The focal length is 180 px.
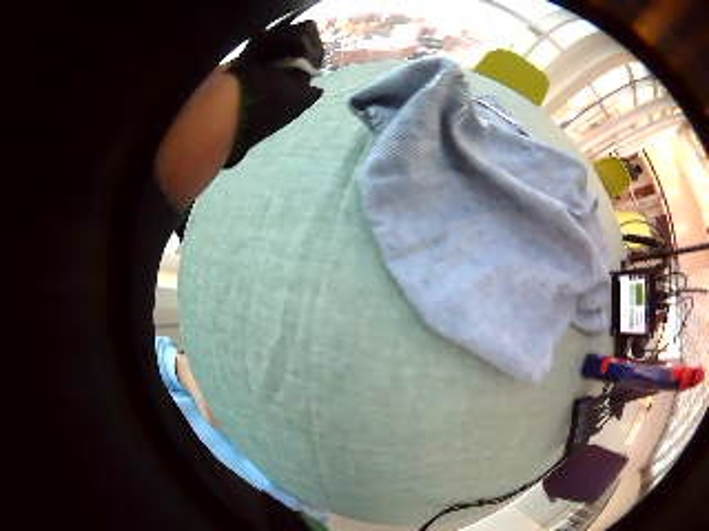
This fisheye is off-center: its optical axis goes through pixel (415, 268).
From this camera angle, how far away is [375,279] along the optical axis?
12.3cm

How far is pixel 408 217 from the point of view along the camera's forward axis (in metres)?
0.126

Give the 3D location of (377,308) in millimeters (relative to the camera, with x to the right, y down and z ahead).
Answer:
(-27, 28, 123)

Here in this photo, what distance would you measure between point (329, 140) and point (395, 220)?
114mm

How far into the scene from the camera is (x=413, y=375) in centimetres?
11.8

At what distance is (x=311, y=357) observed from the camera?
104mm

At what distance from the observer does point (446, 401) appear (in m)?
0.120

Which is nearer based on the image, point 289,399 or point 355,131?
point 289,399

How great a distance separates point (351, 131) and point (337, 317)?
17.2cm

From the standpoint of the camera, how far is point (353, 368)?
10.9 centimetres

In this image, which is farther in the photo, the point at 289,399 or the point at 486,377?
the point at 486,377

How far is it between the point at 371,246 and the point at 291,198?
84 mm

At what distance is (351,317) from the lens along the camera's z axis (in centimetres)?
11.5

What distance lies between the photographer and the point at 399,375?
0.116 meters

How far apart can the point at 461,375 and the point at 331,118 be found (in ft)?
0.944

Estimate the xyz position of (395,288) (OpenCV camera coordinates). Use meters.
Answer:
(-0.014, 0.015, 0.126)

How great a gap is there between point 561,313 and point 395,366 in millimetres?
170

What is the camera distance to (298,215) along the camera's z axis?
0.119 m

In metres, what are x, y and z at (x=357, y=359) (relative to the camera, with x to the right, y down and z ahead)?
(-0.040, 0.064, 0.111)

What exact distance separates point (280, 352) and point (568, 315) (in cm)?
27.4
